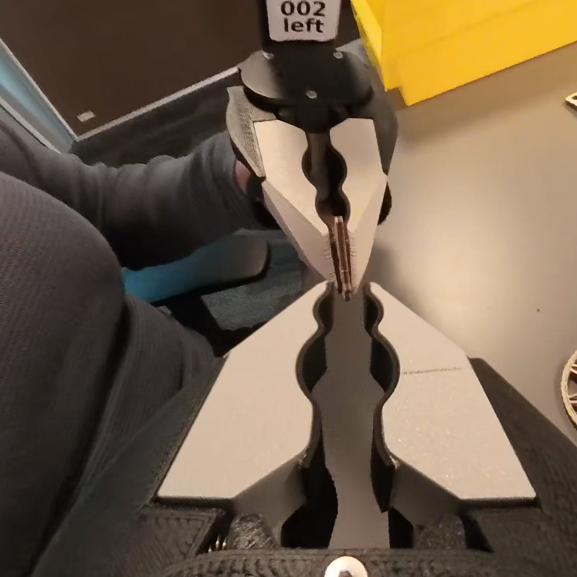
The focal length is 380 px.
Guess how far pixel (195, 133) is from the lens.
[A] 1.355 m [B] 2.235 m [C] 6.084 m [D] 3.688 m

B

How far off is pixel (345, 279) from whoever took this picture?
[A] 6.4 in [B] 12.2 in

A

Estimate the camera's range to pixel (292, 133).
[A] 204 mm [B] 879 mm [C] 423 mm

A

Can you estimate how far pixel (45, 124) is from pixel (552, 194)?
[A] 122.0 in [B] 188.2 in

A

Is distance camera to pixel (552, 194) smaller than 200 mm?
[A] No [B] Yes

A

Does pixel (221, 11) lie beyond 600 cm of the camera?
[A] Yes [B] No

B

